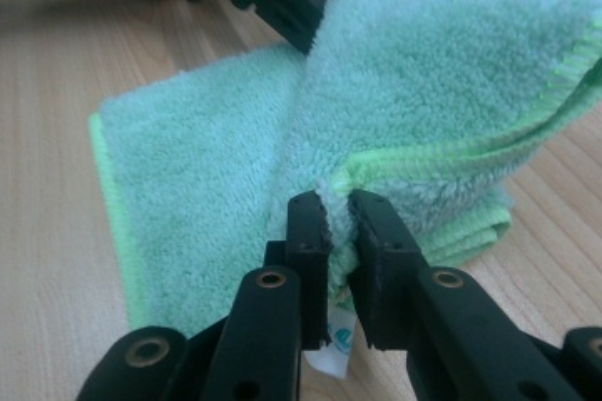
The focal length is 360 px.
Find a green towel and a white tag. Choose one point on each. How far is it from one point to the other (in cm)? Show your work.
Green towel: at (435, 86), depth ≈ 9.5 cm
White tag: at (326, 360), depth ≈ 9.9 cm
Difference across the image ≈ 7.9 cm
Depth difference = 9.9 − 9.5 = 0.4 cm
Distance = √(difference across the image² + depth difference²) = √(7.9² + 0.4²) = 7.9 cm
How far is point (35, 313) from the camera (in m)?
0.13
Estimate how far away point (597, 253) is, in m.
0.12
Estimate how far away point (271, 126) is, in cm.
14.5
